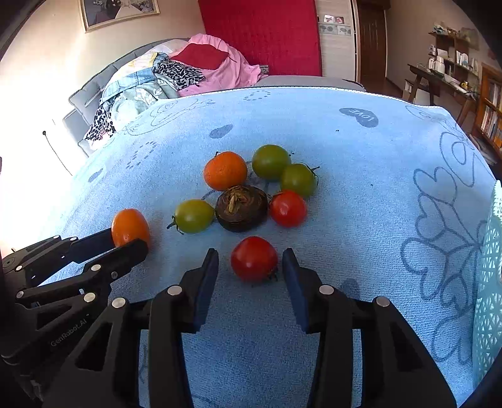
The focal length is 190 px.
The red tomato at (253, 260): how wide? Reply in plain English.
Looks like 0.028 m.

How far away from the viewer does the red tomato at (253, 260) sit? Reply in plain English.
0.110 m from the camera.

